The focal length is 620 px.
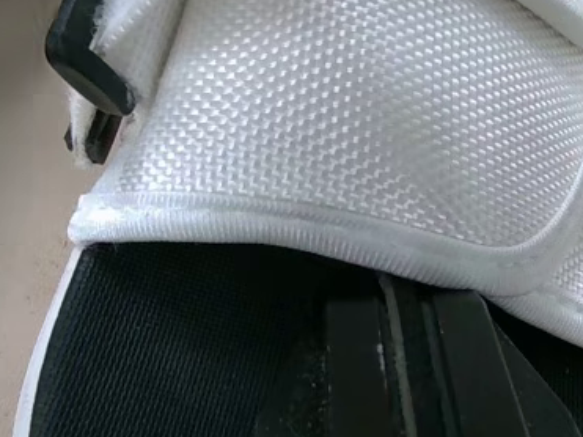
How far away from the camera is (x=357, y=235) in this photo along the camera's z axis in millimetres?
73

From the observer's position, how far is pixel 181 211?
74mm

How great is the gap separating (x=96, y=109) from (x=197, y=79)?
0.014 m

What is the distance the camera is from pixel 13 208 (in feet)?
0.394

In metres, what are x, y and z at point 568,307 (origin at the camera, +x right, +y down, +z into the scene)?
(0.044, 0.014, 0.093)

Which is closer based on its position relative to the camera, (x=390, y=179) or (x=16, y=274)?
(x=390, y=179)

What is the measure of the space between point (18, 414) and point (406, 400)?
0.211 feet

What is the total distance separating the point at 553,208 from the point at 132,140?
0.060 metres

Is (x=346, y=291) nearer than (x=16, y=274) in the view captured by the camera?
Yes

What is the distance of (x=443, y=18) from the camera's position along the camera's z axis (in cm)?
8.0

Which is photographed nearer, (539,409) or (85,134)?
(539,409)

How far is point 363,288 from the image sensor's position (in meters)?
0.074

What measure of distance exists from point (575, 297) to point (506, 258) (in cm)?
2.1

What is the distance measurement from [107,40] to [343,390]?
0.159 ft

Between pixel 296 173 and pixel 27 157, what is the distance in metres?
0.074

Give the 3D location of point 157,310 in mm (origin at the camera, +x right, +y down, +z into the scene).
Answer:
(-19, 13, 89)

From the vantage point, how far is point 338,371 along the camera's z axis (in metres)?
0.062

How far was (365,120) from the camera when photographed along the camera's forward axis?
0.077 m

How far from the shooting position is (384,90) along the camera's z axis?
77 millimetres

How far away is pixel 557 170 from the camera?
8.9 centimetres

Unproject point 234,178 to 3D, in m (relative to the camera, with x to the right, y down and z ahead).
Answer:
(-0.007, -0.005, 0.074)

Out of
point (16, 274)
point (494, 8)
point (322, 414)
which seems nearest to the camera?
point (322, 414)

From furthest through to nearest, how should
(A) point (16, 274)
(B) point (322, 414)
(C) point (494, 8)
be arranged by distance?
1. (A) point (16, 274)
2. (C) point (494, 8)
3. (B) point (322, 414)
